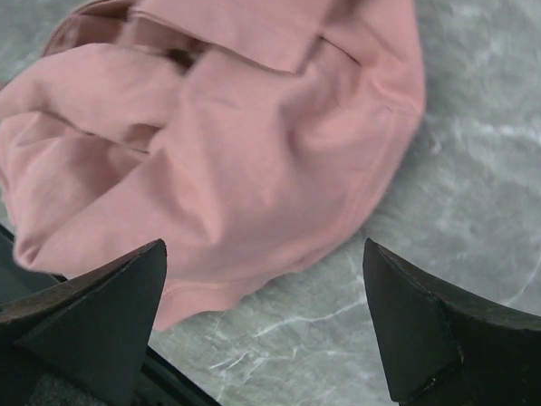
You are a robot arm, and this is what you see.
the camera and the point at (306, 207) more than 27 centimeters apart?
no
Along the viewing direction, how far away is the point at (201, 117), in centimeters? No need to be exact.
19 centimeters
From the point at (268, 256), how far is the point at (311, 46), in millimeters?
122 millimeters
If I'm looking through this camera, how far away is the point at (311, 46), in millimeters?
198 millimeters
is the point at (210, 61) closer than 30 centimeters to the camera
yes
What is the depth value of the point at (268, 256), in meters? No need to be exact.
0.21 meters
